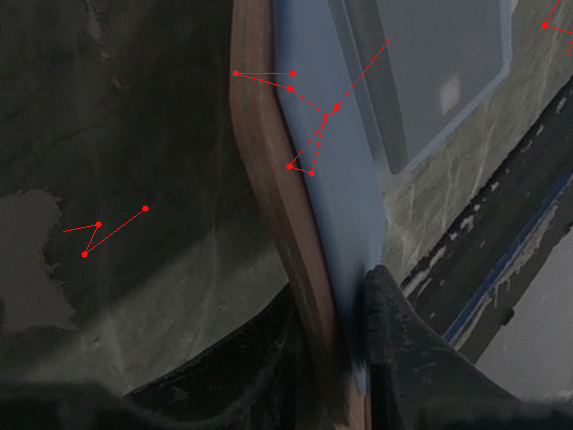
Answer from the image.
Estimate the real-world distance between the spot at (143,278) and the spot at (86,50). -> 0.053 m
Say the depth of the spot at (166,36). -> 0.124 m
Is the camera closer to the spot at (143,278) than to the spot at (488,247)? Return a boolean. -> True
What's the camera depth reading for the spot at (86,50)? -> 0.114 m
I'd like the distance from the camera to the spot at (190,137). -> 0.139 m
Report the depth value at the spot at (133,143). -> 0.129 m
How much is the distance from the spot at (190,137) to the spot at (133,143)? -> 0.014 m
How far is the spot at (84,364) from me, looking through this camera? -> 0.145 m
